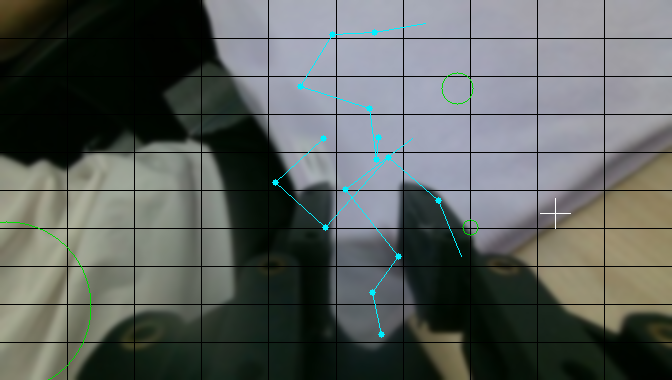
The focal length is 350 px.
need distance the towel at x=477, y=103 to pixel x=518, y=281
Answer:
Approx. 5.7 inches
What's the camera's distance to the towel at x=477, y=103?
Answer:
Approx. 7.3 inches
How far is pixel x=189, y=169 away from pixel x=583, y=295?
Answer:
Approx. 10.8 inches
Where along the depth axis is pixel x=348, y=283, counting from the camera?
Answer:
Approx. 6.2 inches
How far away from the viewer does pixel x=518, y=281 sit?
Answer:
Approx. 2.5 inches
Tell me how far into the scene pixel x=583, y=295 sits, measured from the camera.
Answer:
Approx. 5.4 inches
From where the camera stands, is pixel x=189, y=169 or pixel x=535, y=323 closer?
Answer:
Pixel x=535, y=323
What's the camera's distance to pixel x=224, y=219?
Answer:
Approx. 10.4 inches
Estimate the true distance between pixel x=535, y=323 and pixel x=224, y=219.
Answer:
Approx. 9.4 inches
